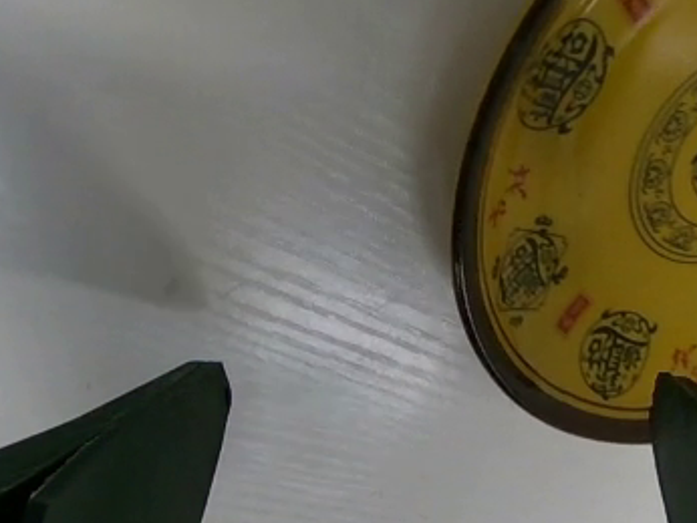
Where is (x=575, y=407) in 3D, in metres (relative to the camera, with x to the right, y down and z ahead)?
(0.054, 0.035, 0.184)

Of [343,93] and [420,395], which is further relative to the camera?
[420,395]

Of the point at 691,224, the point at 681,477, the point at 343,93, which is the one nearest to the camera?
the point at 681,477

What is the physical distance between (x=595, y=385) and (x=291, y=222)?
0.09 meters

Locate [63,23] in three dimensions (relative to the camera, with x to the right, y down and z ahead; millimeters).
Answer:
(-43, -36, 129)

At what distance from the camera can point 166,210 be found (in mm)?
149

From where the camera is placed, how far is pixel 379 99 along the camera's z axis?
146 millimetres

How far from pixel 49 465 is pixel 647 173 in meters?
0.13

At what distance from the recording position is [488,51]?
0.468 feet

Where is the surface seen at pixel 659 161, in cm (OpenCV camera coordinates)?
(6.6, -2.1, 16.3)

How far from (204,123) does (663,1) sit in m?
0.09

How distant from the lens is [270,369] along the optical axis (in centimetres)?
17.4

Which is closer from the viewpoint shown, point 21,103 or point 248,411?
point 21,103

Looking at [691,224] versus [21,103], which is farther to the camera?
[691,224]

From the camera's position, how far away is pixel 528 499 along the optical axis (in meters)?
0.22

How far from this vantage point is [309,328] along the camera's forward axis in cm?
17.0

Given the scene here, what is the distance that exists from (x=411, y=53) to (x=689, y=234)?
0.08 meters

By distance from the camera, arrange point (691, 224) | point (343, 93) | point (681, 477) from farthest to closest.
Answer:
point (691, 224) > point (343, 93) > point (681, 477)

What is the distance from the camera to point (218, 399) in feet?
0.50

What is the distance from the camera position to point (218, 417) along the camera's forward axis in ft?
0.50

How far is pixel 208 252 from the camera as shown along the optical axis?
155 mm

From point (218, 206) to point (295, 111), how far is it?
2.3cm

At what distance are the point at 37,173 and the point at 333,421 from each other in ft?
0.28
